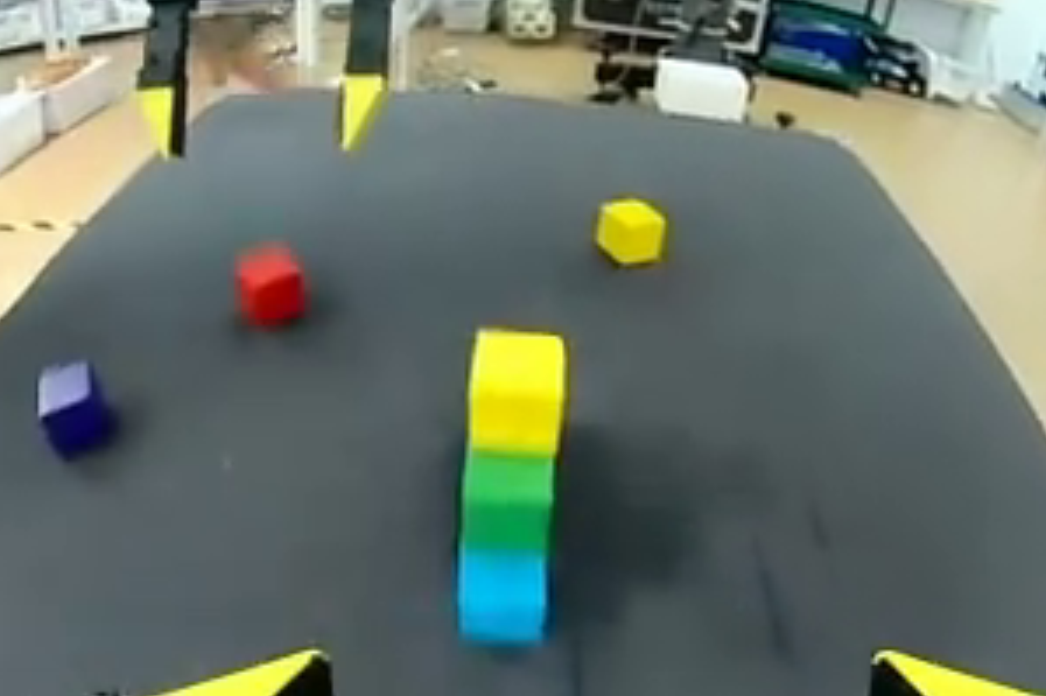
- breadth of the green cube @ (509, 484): 3.0 cm
